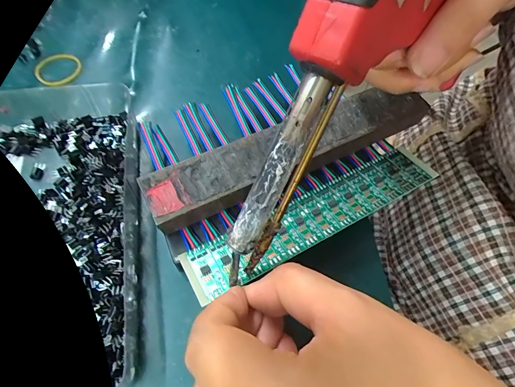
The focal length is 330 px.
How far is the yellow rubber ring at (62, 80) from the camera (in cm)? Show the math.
Edges: (34, 73), (82, 65)
Actual size ≈ 3.9 cm
Size in pixels = √((82 − 34)² + (73 − 65)²) = 49 px
Depth = focal length × actual size / size in pixels = 330 × 3.9 / 49 = 26.3 cm
